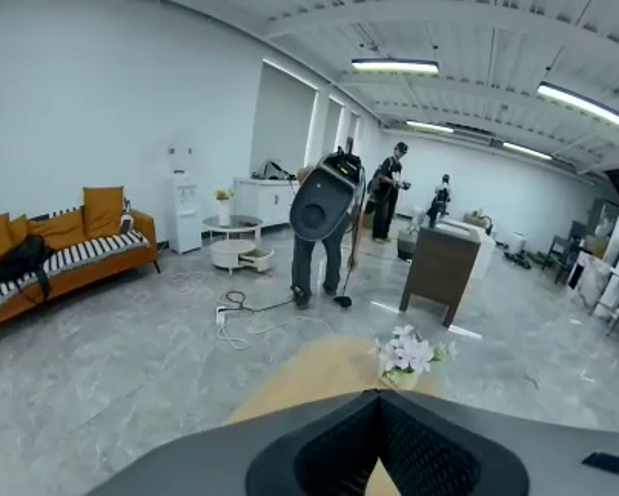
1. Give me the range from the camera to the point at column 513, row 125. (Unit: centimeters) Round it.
357 cm
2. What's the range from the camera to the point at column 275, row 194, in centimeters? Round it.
358 cm
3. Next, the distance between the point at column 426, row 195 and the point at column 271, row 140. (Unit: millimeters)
3790 mm
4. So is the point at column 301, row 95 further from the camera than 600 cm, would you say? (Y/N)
N
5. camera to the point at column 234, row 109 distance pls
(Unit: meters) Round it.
3.12 m
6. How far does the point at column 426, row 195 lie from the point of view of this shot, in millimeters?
5258 mm
